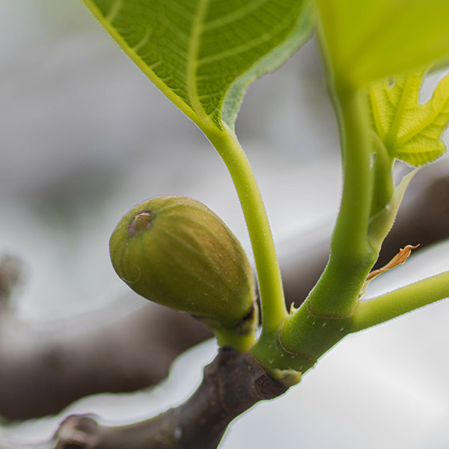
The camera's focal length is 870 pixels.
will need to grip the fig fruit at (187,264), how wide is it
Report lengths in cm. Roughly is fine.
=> The fig fruit at (187,264): about 2 centimeters.
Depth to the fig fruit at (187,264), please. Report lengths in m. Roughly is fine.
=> I'd estimate 0.15 meters.
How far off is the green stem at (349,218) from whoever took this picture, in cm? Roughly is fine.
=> Approximately 13 centimeters.
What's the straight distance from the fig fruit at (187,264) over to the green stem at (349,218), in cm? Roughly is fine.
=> Best guess: 4 centimeters.
